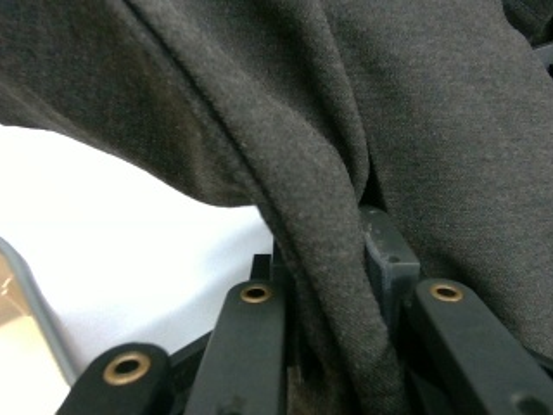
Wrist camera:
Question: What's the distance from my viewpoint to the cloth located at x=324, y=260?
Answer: 2.7in

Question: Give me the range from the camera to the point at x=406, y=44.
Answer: 3.8in

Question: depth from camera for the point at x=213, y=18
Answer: 3.0in

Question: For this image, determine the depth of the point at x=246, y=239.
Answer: 11.8in

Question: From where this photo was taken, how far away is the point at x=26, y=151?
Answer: 12.2in

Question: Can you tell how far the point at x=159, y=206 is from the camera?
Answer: 11.9in

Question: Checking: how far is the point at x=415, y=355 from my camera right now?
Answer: 2.7in

